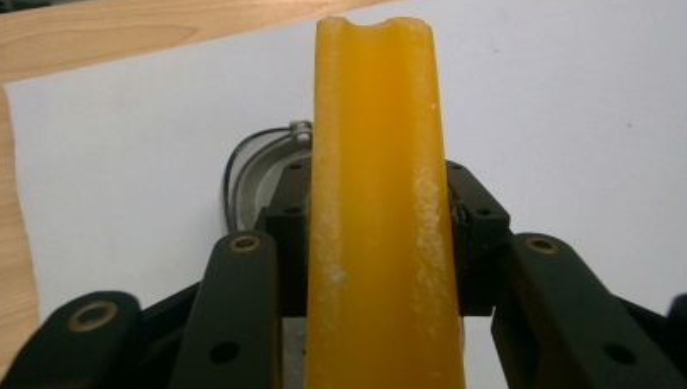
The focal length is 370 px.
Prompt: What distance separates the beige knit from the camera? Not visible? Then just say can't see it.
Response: can't see it

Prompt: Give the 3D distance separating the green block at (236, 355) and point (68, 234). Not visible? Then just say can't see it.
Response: can't see it

Prompt: Calculate the distance from point (95, 129) to point (236, 21).
Response: about 114mm

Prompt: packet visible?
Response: no

Prompt: I'm wondering how far point (41, 262) is from the yellow block at (381, 229). Not visible? Then just say can't see it.
Response: about 196mm

